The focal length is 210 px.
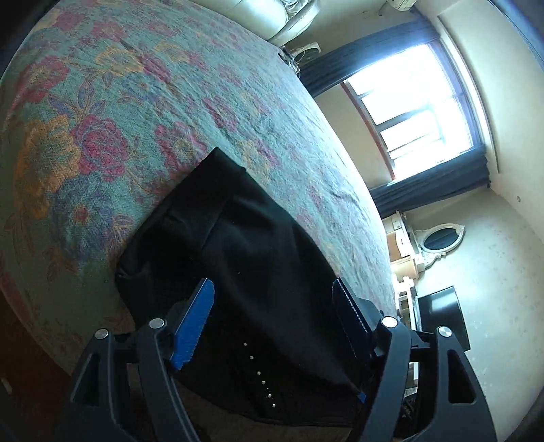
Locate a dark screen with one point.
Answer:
(442, 316)

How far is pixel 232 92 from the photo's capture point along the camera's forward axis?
1.038ft

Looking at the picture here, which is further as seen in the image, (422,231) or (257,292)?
(422,231)

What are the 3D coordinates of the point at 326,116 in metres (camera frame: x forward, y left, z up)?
(2.932, -0.873, 1.746)

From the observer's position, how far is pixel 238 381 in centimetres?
13.3

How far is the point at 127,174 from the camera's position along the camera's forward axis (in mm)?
139

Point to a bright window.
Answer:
(415, 109)

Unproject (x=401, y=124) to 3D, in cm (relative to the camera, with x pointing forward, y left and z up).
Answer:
(272.9, -219.6, 172.0)

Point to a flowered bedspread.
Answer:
[136,102]

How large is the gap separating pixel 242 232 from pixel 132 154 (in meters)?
0.13

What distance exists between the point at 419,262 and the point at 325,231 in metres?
2.78

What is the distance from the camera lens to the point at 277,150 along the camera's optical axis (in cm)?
36.9

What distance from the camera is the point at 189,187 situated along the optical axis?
17.3cm

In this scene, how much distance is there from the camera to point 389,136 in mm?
2903

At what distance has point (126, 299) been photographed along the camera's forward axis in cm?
10.4

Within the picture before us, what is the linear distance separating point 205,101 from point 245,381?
13.17 inches

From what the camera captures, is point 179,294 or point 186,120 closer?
point 179,294

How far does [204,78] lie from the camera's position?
10.33 inches

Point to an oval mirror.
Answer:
(439, 238)

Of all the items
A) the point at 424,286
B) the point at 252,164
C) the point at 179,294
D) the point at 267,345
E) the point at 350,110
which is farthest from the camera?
the point at 350,110

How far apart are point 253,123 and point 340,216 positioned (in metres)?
0.34
